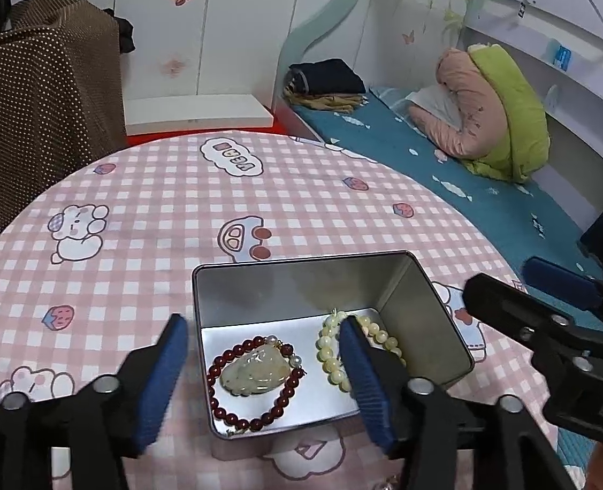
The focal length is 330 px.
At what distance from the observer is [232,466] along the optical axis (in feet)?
0.503

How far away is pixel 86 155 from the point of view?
0.614 m

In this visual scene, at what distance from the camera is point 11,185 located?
0.555 m

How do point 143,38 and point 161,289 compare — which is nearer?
point 161,289

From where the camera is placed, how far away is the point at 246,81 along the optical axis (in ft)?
4.571

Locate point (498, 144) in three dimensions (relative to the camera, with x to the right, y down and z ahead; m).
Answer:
(0.852, -0.413, 1.169)

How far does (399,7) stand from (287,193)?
1648 millimetres

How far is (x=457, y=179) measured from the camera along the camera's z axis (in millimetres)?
1164

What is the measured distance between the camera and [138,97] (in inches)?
48.17

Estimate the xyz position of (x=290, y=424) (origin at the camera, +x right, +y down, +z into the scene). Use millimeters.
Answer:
(-4, 110, 180)

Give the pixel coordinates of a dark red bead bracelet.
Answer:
[278, 411]

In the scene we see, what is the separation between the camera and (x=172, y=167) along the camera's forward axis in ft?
1.133

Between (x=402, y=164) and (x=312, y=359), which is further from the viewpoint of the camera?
(x=402, y=164)

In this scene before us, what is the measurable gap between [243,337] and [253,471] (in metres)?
0.092

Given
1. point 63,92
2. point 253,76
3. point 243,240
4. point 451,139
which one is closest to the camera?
point 243,240

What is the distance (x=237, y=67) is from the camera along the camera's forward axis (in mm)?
1326

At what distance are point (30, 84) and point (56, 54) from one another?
8.4 cm

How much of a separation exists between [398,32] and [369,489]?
1.901 metres
